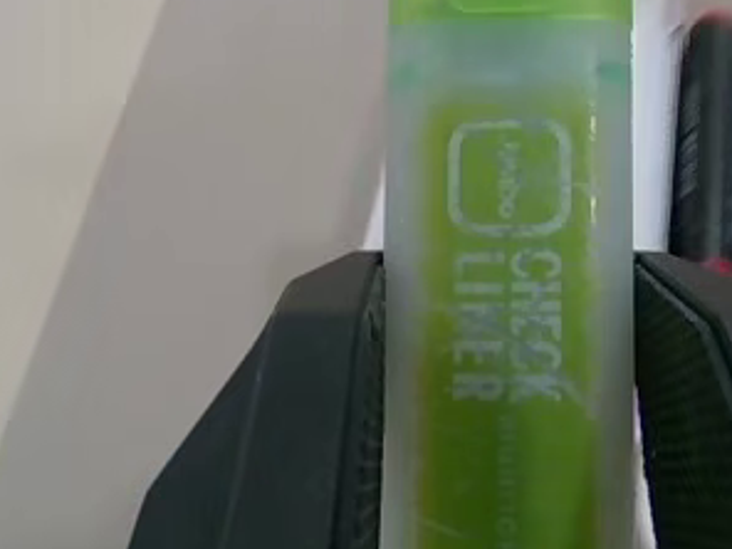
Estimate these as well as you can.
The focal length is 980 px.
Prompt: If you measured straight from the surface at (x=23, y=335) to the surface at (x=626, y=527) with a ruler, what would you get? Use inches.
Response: 10.9 in.

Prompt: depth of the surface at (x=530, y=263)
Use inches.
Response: 3.4 in.

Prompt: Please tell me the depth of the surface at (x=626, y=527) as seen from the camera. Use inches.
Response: 3.4 in.

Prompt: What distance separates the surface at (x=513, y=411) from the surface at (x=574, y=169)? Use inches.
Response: 0.9 in.

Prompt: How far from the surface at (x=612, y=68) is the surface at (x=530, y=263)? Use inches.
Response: 0.8 in.

